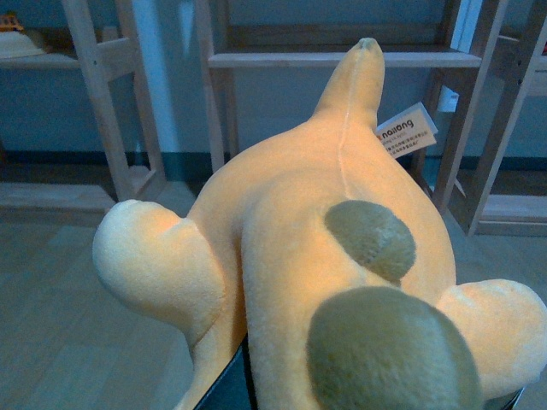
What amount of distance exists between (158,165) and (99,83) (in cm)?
42.0

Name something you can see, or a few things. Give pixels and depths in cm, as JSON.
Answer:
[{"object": "orange-yellow plush animal", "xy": [316, 231], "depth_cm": 7.0}]

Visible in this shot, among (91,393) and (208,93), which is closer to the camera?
(91,393)

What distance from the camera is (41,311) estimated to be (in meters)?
0.763

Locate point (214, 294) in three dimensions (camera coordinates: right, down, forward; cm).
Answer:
(-2.0, 2.9, 11.5)

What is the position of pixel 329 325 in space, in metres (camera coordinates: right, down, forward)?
(0.010, 0.020, 0.057)

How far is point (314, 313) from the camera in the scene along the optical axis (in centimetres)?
6.1

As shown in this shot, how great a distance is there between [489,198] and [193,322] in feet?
3.741

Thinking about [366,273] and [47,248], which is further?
[47,248]

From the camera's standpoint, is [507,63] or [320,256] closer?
[320,256]

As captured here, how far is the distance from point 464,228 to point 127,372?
945mm

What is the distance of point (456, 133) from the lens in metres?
0.934

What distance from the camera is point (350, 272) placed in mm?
63

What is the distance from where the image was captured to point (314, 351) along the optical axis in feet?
0.189

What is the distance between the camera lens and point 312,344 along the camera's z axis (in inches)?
2.29

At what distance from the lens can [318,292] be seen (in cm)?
6.2

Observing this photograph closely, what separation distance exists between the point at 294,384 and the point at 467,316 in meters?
0.085

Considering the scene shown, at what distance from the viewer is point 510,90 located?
2.650ft
